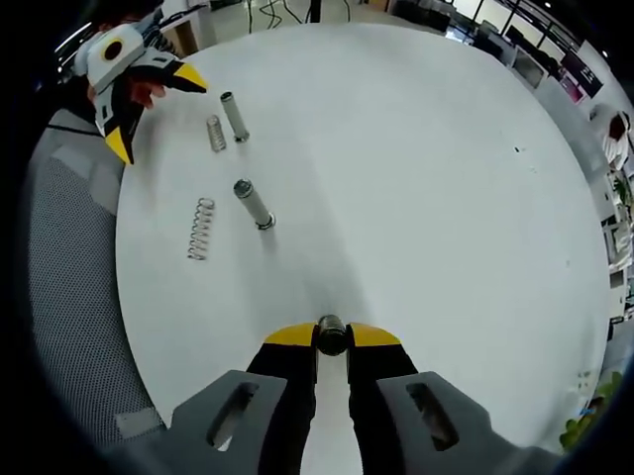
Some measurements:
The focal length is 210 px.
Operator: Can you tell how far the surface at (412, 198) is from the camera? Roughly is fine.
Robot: The estimated depth of the surface at (412, 198) from the camera is 18 centimetres.
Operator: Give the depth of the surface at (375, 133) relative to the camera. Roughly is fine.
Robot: The surface at (375, 133) appears at a camera distance of 20 centimetres.
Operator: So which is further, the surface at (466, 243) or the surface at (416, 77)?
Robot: Given the surface at (466, 243) and the surface at (416, 77), the farther one from the lens is the surface at (416, 77).
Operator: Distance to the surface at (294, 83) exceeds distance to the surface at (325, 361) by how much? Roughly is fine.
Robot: The surface at (294, 83) is more remote from the camera than the surface at (325, 361) by 9 centimetres.
